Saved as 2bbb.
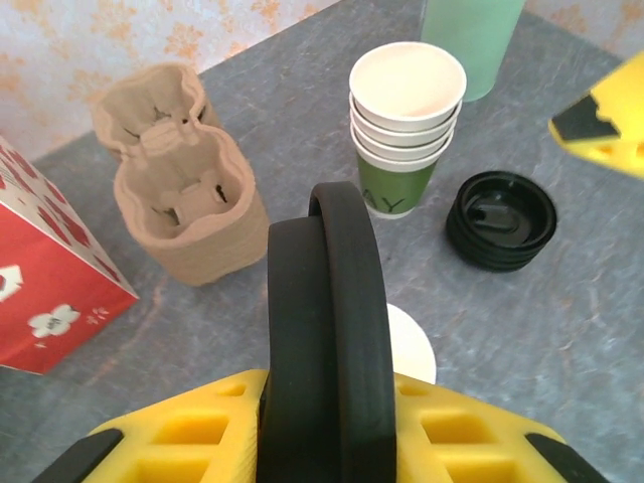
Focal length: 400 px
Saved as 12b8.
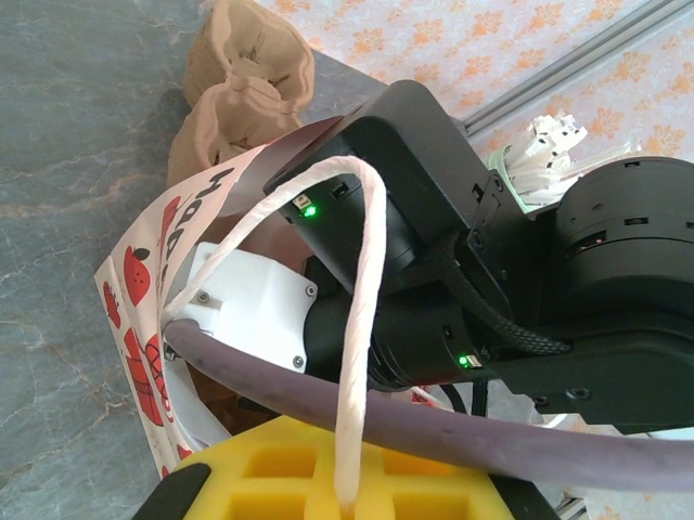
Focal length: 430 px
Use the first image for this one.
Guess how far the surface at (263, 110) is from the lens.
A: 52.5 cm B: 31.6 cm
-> A
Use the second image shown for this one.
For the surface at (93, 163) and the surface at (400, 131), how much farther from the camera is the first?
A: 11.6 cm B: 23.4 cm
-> B
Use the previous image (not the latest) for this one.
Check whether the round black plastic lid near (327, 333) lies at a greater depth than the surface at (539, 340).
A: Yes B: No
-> B
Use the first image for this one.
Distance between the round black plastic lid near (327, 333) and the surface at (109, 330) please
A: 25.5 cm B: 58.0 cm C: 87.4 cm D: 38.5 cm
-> D
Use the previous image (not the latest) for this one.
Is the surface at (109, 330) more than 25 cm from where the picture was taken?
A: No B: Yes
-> B
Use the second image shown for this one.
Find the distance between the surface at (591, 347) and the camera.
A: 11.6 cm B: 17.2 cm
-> A
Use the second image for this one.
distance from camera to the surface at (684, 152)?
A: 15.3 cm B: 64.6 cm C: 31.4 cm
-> B
